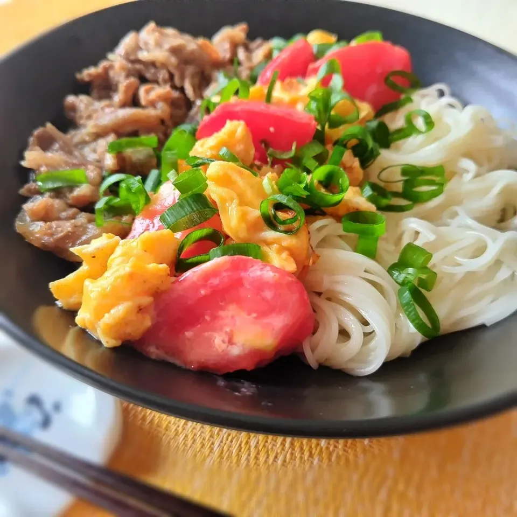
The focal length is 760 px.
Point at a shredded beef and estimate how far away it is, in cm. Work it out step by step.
Position in the image: (119, 112)
Edge pixels: (20, 232), (242, 23)
Apparent span = √((242 - 20)² + (232 - 23)²) = 305 px
Real span ≈ 12.9 cm
Distance = focal length · real span / apparent span = 760 · 12.9 / 305 = 32.1 cm
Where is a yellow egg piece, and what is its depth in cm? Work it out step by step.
Position in the image: (119, 284)
Edge pixels: (77, 323), (173, 233)
Apparent span = √((173 - 77)² + (323 - 233)²) = 132 px
Real span ≈ 4.1 cm
Distance = focal length · real span / apparent span = 760 · 4.1 / 132 = 23.6 cm
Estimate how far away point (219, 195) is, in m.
0.254
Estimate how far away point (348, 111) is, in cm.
31.0
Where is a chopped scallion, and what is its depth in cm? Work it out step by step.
Position in the image: (188, 212)
Edge pixels: (161, 223), (211, 203)
Apparent span = √((211 - 161)² + (223 - 203)²) = 54 px
Real span ≈ 1.8 cm
Distance = focal length · real span / apparent span = 760 · 1.8 / 54 = 25.3 cm
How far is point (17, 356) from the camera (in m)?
0.318
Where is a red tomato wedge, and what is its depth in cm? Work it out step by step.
Position in the image: (229, 316)
Edge pixels: (133, 343), (308, 301)
Apparent span = √((308 - 133)² + (343 - 301)²) = 180 px
Real span ≈ 5.6 cm
Distance = focal length · real span / apparent span = 760 · 5.6 / 180 = 23.6 cm
